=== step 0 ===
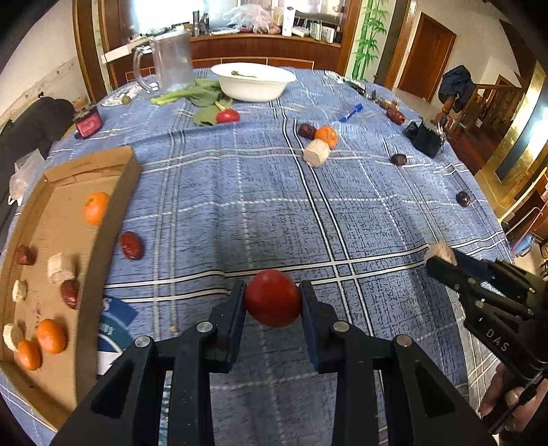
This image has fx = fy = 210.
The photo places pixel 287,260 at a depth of 17 cm.
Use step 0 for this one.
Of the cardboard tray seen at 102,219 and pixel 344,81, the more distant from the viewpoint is pixel 344,81.
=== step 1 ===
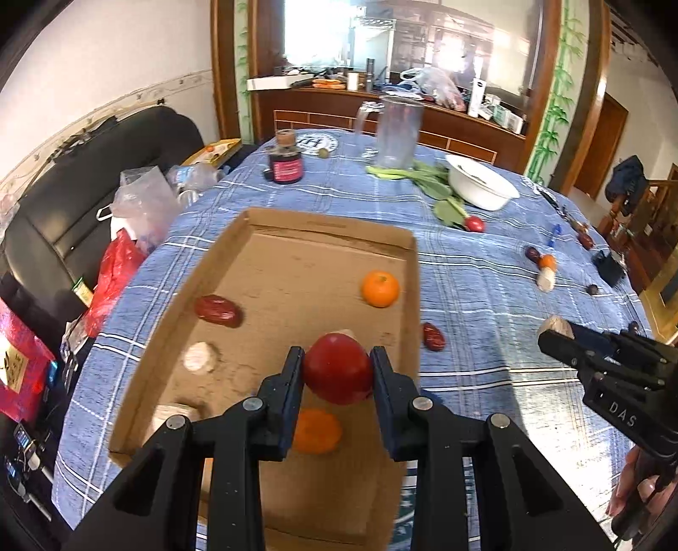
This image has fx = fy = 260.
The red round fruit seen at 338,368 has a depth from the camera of 10 cm.
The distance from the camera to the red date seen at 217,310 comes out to 21 cm.
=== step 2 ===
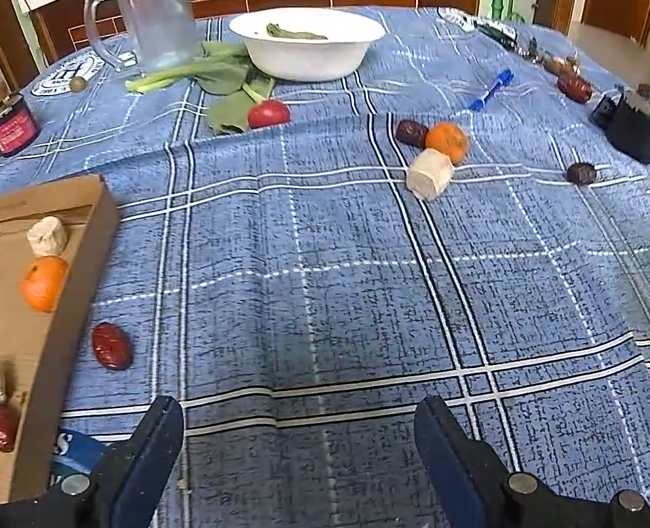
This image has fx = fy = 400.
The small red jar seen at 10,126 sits 33 cm from the camera.
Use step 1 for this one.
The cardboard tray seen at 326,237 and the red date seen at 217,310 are 15 cm apart.
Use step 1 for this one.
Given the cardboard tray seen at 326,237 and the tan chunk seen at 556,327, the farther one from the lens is the cardboard tray.
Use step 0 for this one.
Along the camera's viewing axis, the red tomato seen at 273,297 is 10 cm out.
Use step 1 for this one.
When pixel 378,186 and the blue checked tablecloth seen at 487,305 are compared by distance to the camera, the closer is the blue checked tablecloth seen at 487,305.
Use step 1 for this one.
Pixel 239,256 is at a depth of 29 cm.
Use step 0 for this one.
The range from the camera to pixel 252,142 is 25 cm.
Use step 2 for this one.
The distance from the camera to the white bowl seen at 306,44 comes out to 31 cm.
